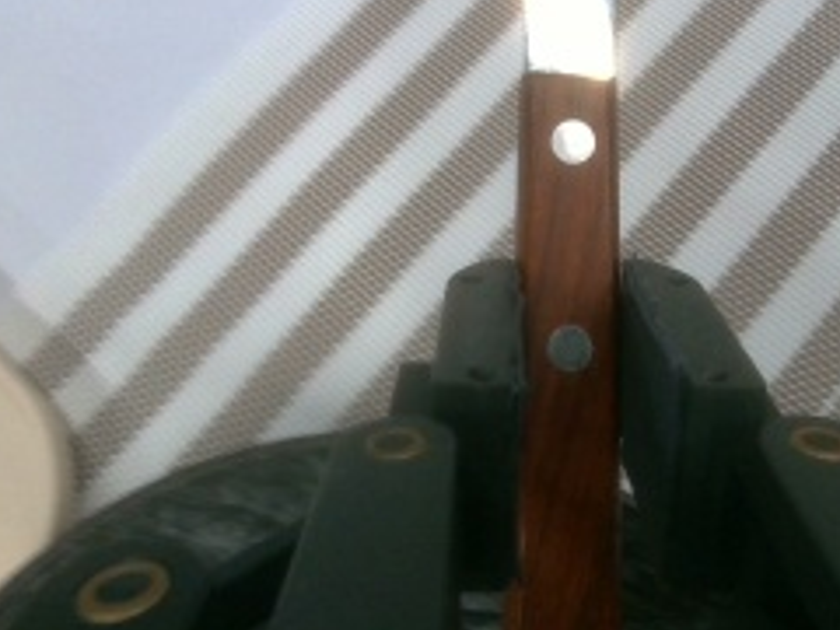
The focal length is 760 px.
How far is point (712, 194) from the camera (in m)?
0.179
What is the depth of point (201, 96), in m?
0.197
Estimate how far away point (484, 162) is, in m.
0.185
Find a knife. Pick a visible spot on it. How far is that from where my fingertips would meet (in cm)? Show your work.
Where the fingertips would meet: pixel (559, 314), depth ≈ 11.2 cm
Knife: pixel (565, 593), depth ≈ 8.4 cm
Ahead = object depth − fingertip depth = 8.4 − 11.2 = -2.8 cm
Right of the fingertips ≈ -0.2 cm
Down from the fingertips ≈ 2.9 cm
Distance = √(ahead² + right² + down²) = √((-2.8)² + (-0.2)² + 2.9²) = 4.0 cm
